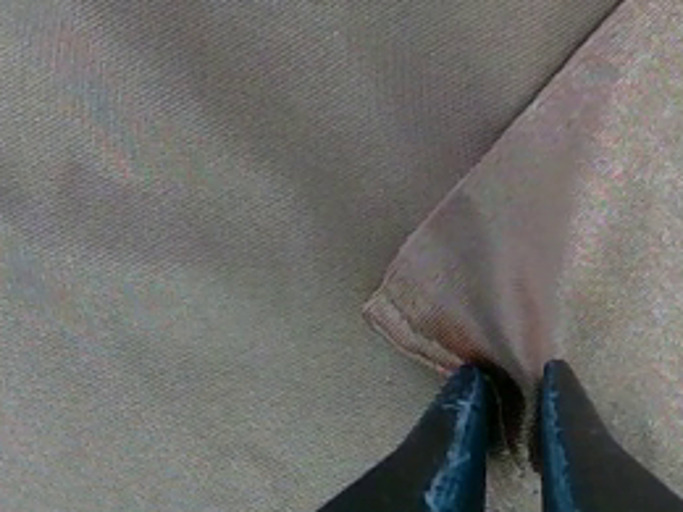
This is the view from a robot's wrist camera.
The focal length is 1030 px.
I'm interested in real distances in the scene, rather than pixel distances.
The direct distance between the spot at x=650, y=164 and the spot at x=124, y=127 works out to 74 millimetres.
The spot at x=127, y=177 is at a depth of 152 millimetres.
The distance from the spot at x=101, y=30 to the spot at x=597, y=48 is 68 millimetres.
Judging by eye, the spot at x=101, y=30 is 148 millimetres from the camera.
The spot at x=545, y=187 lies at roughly 142 millimetres from the camera.
